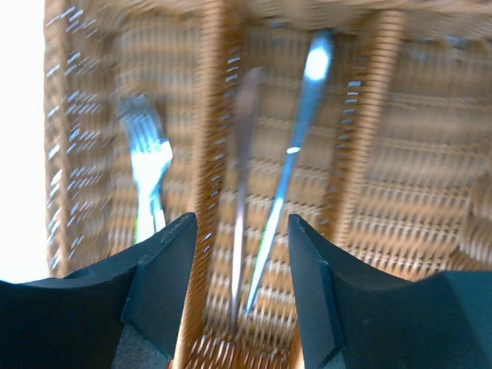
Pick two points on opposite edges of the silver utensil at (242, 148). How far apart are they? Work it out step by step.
True size ≈ 16.8 cm
Endpoints: (230, 288), (250, 70)
Size in the image = √((250 - 230)² + (288 - 70)²) = 219 px
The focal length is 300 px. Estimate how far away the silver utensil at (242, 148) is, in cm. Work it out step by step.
Distance from the camera = focal length · true size / size in the image = 300 · 16.8 / 219 = 23.0 cm
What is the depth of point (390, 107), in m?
0.20
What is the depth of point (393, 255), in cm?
21.7
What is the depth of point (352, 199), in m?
0.16
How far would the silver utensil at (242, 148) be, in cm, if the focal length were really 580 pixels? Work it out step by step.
Distance from the camera = focal length · true size / size in the image = 580 · 16.8 / 219 = 44.5 cm
